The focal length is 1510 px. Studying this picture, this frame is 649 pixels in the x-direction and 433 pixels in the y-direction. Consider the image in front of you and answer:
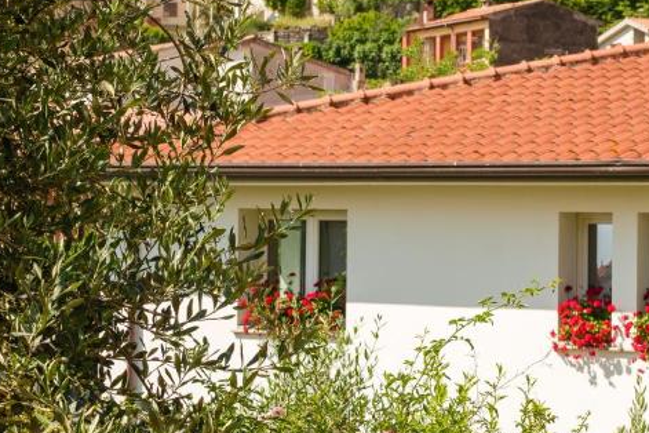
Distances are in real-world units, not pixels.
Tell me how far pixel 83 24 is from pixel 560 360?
393 inches

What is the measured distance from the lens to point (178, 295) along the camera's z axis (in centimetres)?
483

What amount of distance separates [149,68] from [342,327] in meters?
2.88

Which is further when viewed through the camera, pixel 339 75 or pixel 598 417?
pixel 339 75

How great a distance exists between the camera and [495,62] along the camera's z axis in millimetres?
45445

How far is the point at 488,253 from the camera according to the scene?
15042mm

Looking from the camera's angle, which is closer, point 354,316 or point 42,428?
point 42,428

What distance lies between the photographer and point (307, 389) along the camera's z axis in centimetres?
734

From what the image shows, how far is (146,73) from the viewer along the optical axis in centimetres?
532

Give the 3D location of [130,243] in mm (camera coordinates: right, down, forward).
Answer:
(-619, 86, 4912)

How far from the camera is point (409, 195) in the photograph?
612 inches

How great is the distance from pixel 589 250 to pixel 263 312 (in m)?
9.75

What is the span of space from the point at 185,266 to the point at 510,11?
168 ft

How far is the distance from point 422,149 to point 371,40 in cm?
6270

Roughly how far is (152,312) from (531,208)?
10258mm

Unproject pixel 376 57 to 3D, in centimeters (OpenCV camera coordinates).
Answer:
(260, -788, 7485)

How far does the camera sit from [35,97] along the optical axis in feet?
16.1

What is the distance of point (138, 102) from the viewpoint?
5326 millimetres

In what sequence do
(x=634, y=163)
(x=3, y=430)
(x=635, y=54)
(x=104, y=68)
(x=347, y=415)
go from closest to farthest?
(x=3, y=430)
(x=104, y=68)
(x=347, y=415)
(x=634, y=163)
(x=635, y=54)

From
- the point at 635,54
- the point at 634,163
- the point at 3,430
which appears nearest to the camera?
the point at 3,430

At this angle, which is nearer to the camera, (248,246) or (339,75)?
(248,246)

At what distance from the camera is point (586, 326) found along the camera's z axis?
14.2 metres

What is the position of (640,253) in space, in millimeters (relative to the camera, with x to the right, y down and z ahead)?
(3022, 350, 14268)
